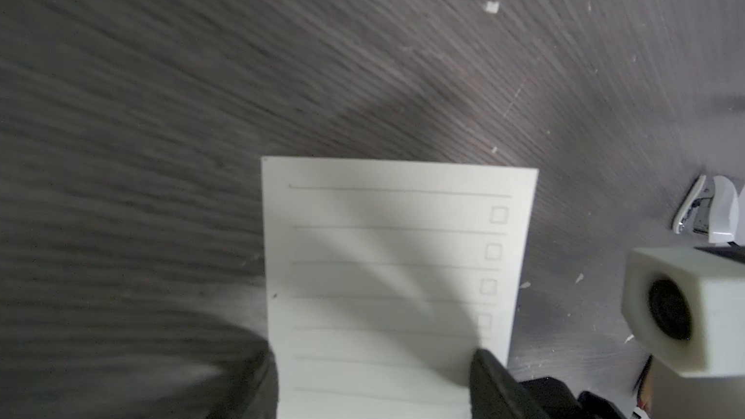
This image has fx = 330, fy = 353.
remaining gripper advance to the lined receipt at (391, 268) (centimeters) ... 0.9
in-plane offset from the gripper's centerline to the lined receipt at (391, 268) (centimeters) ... 0.7 to the right, 2.8 up
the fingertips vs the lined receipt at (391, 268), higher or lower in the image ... lower
